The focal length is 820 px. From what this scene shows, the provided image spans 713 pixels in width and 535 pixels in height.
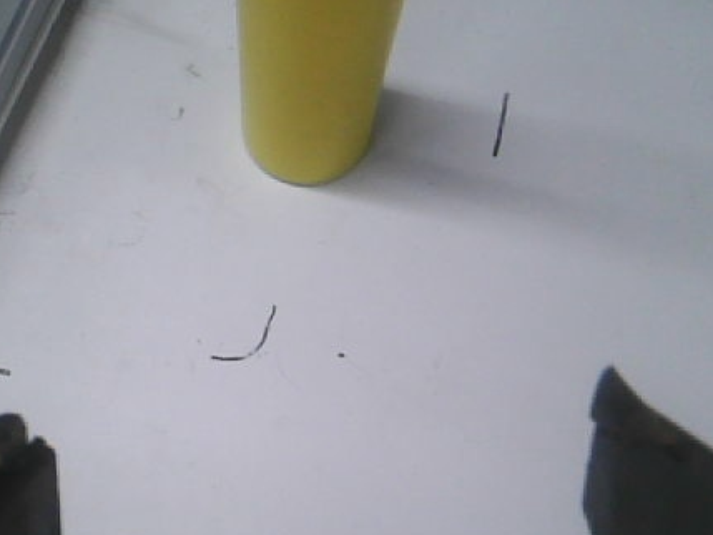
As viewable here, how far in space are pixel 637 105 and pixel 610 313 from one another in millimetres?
116

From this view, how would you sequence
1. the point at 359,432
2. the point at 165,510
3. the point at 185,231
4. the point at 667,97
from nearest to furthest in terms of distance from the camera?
the point at 165,510 < the point at 359,432 < the point at 185,231 < the point at 667,97

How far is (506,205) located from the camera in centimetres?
39.7

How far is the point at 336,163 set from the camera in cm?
37.5

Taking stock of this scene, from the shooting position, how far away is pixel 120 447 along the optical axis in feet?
1.09

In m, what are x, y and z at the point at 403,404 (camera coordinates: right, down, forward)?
(0.020, 0.059, 0.354)

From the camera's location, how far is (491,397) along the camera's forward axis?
1.181 ft

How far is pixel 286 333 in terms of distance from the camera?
1.179ft

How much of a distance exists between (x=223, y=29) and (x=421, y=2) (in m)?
0.11

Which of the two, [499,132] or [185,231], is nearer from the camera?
[185,231]

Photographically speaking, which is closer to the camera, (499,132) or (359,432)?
(359,432)

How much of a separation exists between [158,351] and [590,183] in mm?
221

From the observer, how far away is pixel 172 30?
1.351ft

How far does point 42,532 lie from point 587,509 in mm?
76

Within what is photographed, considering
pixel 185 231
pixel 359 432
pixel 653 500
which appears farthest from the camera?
pixel 185 231

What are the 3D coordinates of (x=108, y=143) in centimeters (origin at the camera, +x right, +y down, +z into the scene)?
(-11.8, -5.9, 38.3)

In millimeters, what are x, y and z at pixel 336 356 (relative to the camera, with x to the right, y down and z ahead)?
(-9, 39, 358)

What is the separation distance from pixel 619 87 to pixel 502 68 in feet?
0.20

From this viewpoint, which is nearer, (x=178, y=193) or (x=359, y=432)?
(x=359, y=432)

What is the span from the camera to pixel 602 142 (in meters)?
0.42

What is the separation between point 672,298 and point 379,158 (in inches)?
5.86

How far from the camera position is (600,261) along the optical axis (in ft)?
1.28

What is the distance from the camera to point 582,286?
0.39 metres
